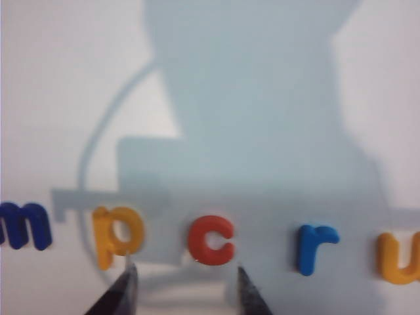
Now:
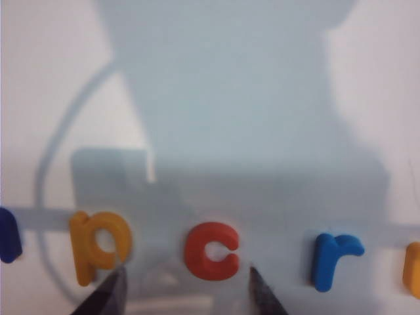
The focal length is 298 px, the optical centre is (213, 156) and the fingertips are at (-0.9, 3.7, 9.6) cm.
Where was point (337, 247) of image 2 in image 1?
[316, 237]
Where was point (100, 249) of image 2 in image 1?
[117, 239]
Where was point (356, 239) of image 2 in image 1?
[332, 230]
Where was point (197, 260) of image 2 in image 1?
[198, 247]
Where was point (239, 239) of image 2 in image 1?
[234, 229]
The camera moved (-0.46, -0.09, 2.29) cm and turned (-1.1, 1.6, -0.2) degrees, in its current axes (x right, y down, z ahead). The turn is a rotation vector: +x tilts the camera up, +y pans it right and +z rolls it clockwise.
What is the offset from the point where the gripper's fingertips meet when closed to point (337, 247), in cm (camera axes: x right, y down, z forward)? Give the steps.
Match in image 1: (316, 237)
Lens distortion: small
Without the rotation = (316, 237) rotated by (1.1, -1.6, 0.2) degrees = (306, 231)
Disparity in x = 306 − 337 = -31 px
Pixels from centre = 306 − 213 = 93 px
Depth = (focal length × move right − pixels from centre × move ahead) ÷ disparity = (298 × (-0.46) − 93 × 2.29) ÷ (-31) = (-137.08 − 212.97) ÷ (-31) = -350.05 ÷ (-31) = 11.3 cm
Right of the camera = (x − centre x) × depth ÷ focal length = (337 − 213) × 11.3 ÷ 298 = 4.7 cm
Down from the camera = (y − centre y) × depth ÷ focal length = (247 − 156) × 11.3 ÷ 298 = 3.5 cm
From the fingertips = (right, down, depth) − fingertips = (4.7, 3.5, 11.3) − (-0.9, 3.7, 9.6) = (5.6, -0.2, 1.7) cm
Would closing now pinch that exact spot? no
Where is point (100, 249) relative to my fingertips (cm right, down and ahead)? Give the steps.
Match in image 1: (117, 239)
Lens distortion: small
Without the rotation = (117, 239) rotated by (1.1, -1.6, 0.2) degrees = (108, 233)
Disparity in y = 233 − 249 = -16 px
Pixels from centre = 233 − 156 = 77 px
Depth = (focal length × move down − pixels from centre × move ahead) ÷ disparity = (298 × (-0.09) − 77 × 2.29) ÷ (-16) = (-26.82 − 176.33) ÷ (-16) = -203.15 ÷ (-16) = 12.7 cm
Right of the camera = (x − centre x) × depth ÷ focal length = (100 − 213) × 12.7 ÷ 298 = -4.8 cm
Down from the camera = (y − centre y) × depth ÷ focal length = (249 − 156) × 12.7 ÷ 298 = 4.0 cm
From the fingertips = (right, down, depth) − fingertips = (-4.8, 4.0, 12.7) − (-0.9, 3.7, 9.6) = (-3.9, 0.3, 3.1) cm
Would closing now pinch that exact spot? no
